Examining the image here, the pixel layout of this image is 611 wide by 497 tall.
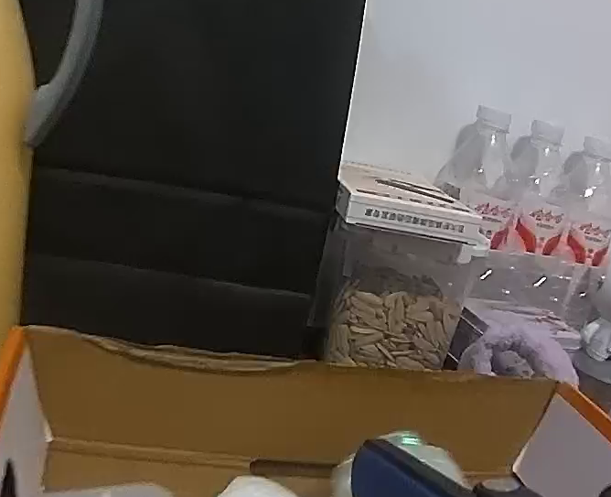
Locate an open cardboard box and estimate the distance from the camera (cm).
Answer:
(323, 406), 37.4 cm

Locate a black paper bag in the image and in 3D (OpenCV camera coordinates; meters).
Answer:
(194,105), at (-0.075, -0.099, 0.464)

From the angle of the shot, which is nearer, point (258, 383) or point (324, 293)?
point (258, 383)

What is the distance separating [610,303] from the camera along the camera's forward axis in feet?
2.15

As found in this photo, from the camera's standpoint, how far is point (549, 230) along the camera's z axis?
61.6 centimetres

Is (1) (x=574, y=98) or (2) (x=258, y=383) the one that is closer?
(2) (x=258, y=383)

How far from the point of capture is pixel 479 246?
50.8cm

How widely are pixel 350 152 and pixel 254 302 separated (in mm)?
187

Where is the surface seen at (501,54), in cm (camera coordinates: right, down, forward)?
(19.3, -18.1, 61.7)

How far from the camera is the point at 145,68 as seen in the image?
1.491 feet

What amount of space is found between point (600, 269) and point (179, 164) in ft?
1.42

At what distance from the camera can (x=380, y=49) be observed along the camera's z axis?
1.942ft

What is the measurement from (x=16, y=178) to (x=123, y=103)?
0.14 metres

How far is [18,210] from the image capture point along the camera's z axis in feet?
1.16

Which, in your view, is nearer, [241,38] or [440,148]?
[241,38]

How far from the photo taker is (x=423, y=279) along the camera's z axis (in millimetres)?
507

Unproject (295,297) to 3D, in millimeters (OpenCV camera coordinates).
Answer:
(-7, 35, 504)

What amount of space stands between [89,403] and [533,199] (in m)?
0.45

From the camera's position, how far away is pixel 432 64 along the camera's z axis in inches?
23.83
